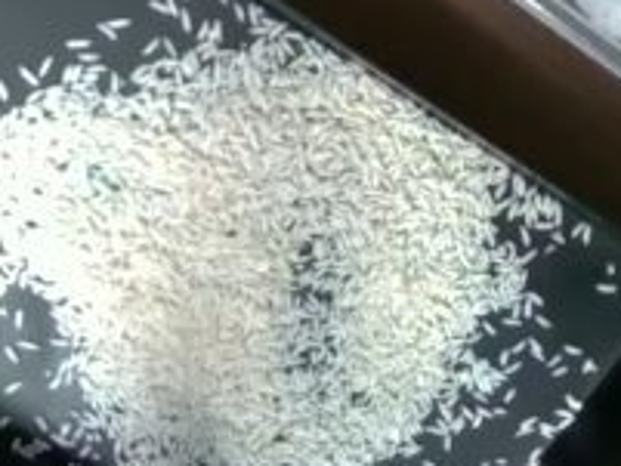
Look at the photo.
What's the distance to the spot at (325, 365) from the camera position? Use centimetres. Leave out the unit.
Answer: 32.8
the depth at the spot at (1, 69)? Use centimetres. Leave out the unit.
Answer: 30.2
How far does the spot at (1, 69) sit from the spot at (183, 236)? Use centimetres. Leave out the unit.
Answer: 7.0
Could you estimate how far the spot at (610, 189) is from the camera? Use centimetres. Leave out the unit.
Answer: 31.2
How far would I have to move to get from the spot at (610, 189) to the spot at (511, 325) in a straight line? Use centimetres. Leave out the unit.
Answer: 5.4
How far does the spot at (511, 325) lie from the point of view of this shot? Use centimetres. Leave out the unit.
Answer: 32.3
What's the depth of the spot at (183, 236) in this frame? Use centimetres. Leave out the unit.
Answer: 31.5
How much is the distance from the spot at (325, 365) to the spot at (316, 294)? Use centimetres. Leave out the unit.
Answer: 2.5
